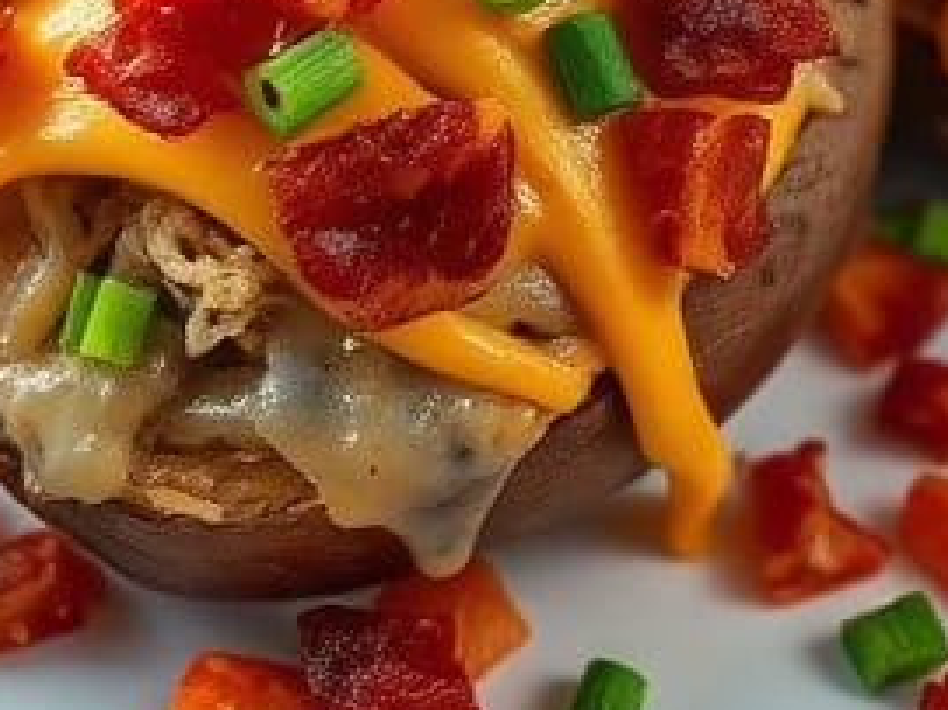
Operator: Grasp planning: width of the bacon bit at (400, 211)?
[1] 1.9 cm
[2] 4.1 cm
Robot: [1] 1.9 cm
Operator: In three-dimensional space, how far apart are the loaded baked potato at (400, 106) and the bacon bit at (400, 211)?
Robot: 1.0 cm
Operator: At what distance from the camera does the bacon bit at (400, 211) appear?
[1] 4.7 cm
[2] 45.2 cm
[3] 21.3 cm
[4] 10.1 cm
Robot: [2] 45.2 cm
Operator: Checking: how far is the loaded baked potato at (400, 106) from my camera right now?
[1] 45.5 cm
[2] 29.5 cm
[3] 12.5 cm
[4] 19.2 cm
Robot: [1] 45.5 cm
